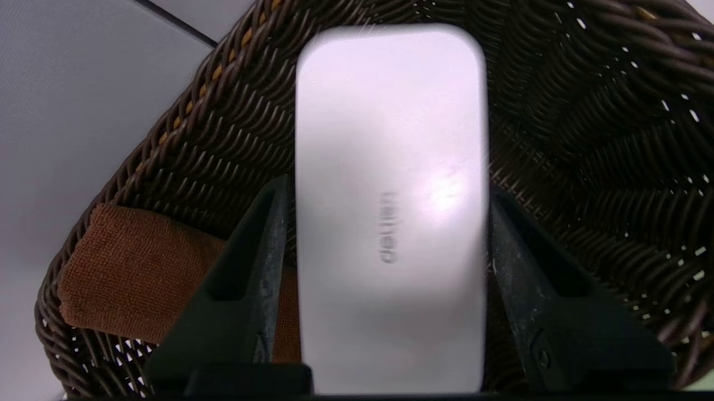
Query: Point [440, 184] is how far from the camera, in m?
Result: Approx. 0.11 meters.
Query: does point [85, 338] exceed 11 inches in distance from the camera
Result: Nope.
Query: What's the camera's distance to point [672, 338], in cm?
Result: Approx. 10 centimeters.
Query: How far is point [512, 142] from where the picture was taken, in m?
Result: Approx. 0.21 meters.
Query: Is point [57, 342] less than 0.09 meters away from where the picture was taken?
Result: Nope.
